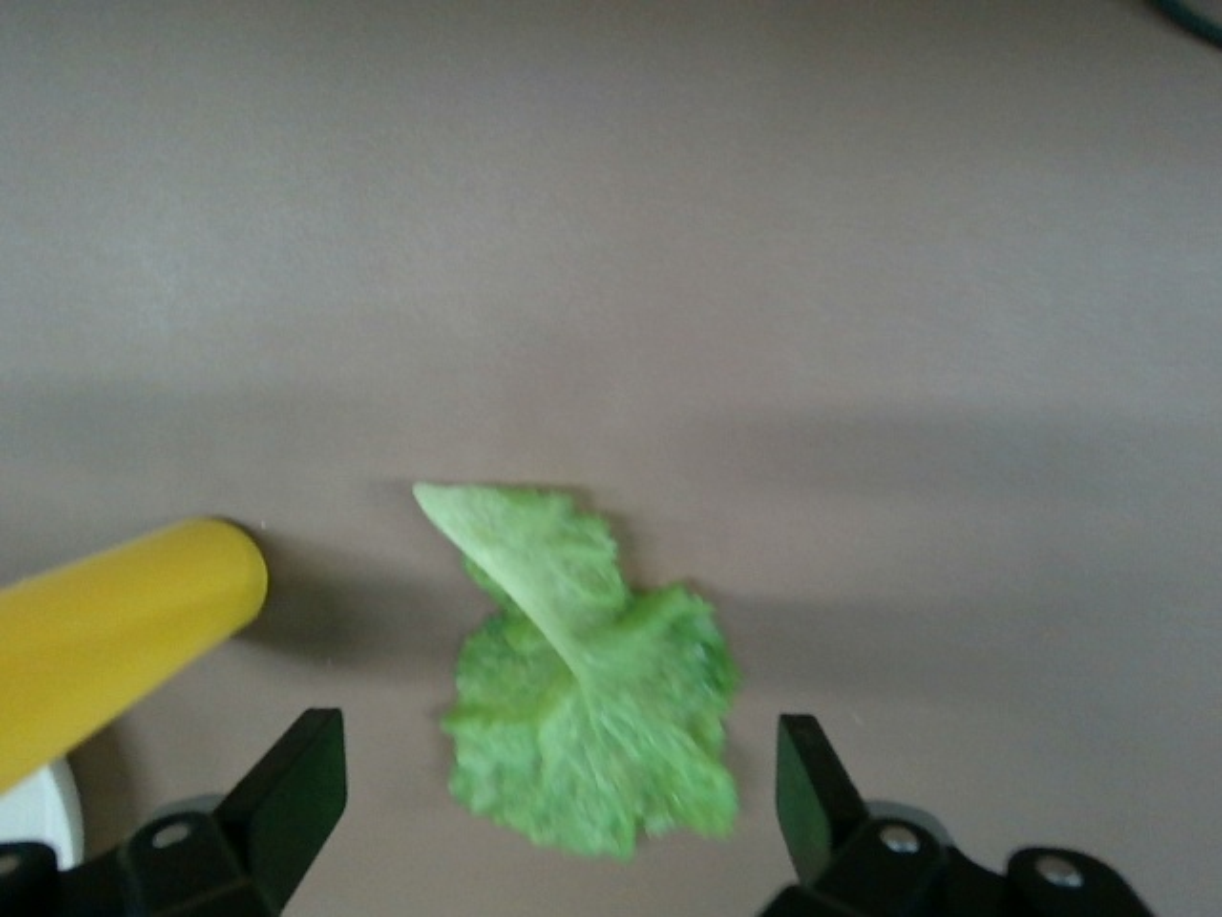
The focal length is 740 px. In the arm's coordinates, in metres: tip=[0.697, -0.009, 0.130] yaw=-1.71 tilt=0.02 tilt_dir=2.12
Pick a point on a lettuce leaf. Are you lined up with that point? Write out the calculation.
Lettuce leaf: pixel (573, 679)
Spot straight below the gripper: (587, 594)
Error right in the image ≈ -0.006 m
Error up in the image ≈ -0.033 m
Image right, in the arm's axes = (cos(yaw), sin(yaw)) = (cos(-1.71), sin(-1.71)) = (-0.139, -0.990)
Image up, in the arm's axes = (-sin(yaw), cos(yaw)) = (0.990, -0.139)
Move = error right × image right + error up × image up = -0.006 × (-0.139, -0.990) + (-0.033) × (0.990, -0.139) = (-0.032, 0.011) m
Goal = tip + move = (0.697, -0.009) + (-0.032, 0.011) = (0.665, 0.002) m
Length of the move = √((-0.032)² + 0.011²) = 0.034 m
Lined up (within 0.02 m)? 0.034 ≥ 0.02, so no
